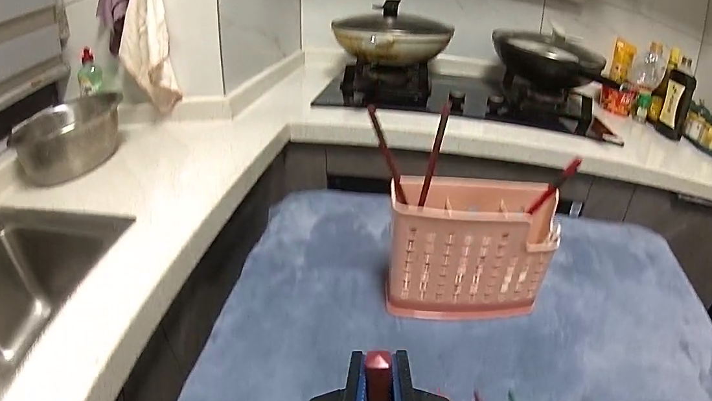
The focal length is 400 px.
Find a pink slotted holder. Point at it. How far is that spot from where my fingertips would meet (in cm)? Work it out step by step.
Where the fingertips would meet: pixel (378, 362), depth ≈ 13.1 cm
Pink slotted holder: pixel (469, 253), depth ≈ 40.4 cm
Ahead = object depth - fingertip depth = 40.4 - 13.1 = 27.3 cm
Right of the fingertips ≈ 9.3 cm
Down from the fingertips ≈ -4.0 cm
Distance = sqrt(ahead^2 + right^2 + down^2) = sqrt(27.3^2 + 9.3^2 + (-4.0)^2) = 29.1 cm
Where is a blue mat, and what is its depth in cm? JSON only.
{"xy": [281, 324], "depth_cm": 44.8}
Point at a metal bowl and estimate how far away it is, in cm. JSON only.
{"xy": [67, 146], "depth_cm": 54.5}
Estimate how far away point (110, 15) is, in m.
0.58
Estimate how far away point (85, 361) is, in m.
0.30
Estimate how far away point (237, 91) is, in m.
0.80
